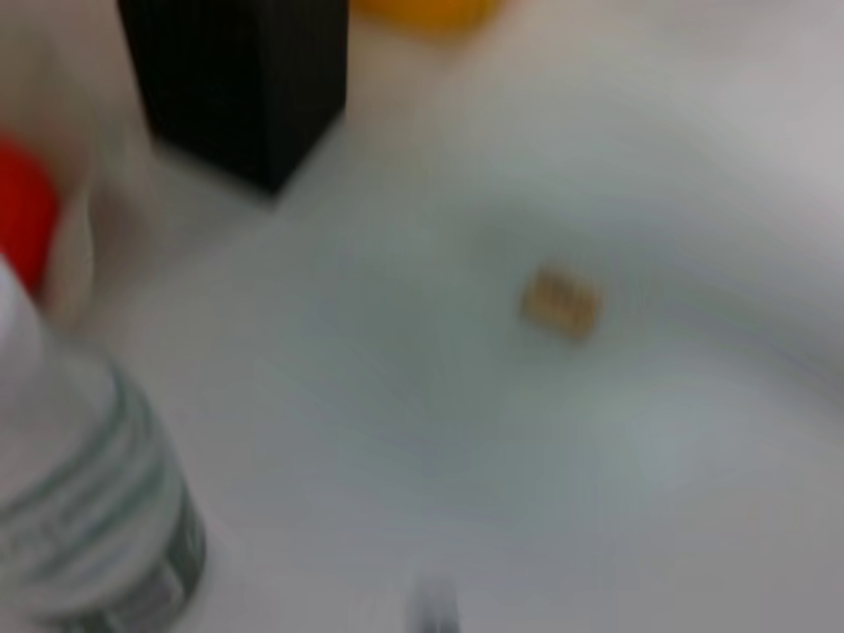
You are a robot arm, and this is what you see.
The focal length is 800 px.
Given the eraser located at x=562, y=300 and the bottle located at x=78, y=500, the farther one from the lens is the eraser.
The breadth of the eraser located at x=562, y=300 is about 35 millimetres.
